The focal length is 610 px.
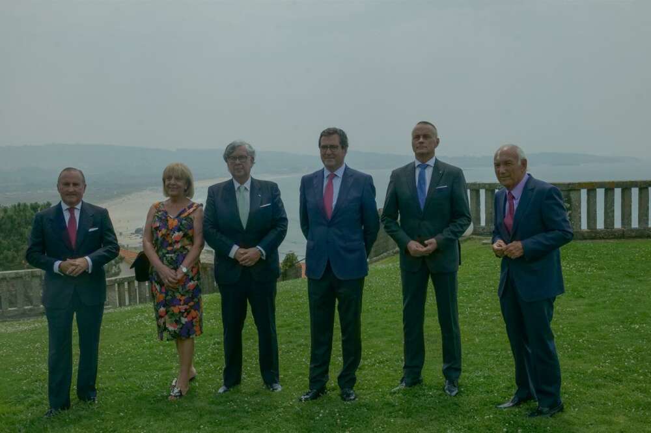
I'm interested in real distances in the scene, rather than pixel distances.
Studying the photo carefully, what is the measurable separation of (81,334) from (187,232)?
150 centimetres

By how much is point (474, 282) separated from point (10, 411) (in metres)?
7.82

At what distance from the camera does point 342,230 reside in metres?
5.95

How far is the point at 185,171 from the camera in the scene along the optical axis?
20.3 feet

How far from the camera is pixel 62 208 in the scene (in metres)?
6.12

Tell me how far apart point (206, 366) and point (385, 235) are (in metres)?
12.0

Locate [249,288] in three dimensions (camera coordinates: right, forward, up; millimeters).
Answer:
(-783, 6297, -746)

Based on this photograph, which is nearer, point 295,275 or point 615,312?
point 615,312

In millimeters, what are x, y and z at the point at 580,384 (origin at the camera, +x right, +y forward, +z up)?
(2588, 6191, -1705)

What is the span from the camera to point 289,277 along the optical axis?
19312 mm

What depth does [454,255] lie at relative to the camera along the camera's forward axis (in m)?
5.98

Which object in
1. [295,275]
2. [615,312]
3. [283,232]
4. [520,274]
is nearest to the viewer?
[520,274]

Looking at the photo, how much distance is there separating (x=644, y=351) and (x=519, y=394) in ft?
8.36

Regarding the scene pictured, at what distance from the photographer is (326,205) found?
6.04 m

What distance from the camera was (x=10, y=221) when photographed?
30.3 metres

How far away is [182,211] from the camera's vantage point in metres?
6.18

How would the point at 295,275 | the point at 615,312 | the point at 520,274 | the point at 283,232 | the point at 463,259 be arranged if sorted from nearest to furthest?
the point at 520,274 < the point at 283,232 < the point at 615,312 < the point at 463,259 < the point at 295,275

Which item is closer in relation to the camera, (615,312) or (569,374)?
(569,374)

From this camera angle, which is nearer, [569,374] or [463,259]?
[569,374]

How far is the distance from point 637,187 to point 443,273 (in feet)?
33.1

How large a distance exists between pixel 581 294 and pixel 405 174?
18.3 ft

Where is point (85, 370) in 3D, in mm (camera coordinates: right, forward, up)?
(-2462, 6258, -1577)

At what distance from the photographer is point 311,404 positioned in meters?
5.88
